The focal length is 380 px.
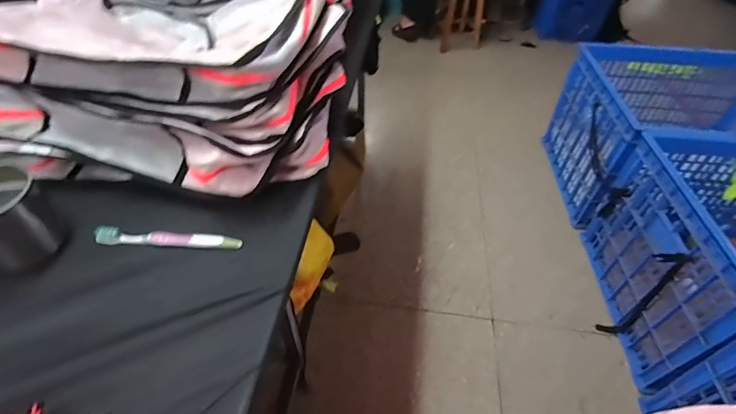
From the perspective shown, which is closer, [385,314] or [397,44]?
[385,314]

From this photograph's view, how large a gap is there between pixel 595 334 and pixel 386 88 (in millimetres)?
1669

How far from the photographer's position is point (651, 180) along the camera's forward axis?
1131mm

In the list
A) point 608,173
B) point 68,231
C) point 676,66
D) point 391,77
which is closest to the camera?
point 68,231

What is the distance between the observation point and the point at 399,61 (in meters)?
2.35

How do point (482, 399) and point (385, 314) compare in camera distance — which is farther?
point (385, 314)

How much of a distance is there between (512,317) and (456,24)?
6.470ft

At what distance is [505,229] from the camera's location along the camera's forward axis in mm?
1521

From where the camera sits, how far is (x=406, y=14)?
2522mm

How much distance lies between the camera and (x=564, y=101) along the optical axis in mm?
1702

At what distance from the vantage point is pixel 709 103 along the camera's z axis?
171.6 cm

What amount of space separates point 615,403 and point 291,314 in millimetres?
978

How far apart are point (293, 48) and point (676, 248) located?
111.2cm

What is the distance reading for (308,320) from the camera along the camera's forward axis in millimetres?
988

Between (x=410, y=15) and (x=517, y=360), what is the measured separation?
222.7cm

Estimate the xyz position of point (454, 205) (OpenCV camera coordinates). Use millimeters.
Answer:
(371, -5, 1627)

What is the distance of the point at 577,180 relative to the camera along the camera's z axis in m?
1.53

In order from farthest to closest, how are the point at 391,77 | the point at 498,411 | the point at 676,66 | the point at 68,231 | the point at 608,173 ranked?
the point at 391,77, the point at 676,66, the point at 608,173, the point at 498,411, the point at 68,231

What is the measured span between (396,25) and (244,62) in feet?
7.72

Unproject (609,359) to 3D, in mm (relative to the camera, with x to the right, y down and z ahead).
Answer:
(743, 470, 1167)

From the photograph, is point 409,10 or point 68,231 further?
point 409,10

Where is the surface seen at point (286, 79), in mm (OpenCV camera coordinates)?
(-113, -177, 527)

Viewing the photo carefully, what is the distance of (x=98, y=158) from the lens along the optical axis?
0.53m
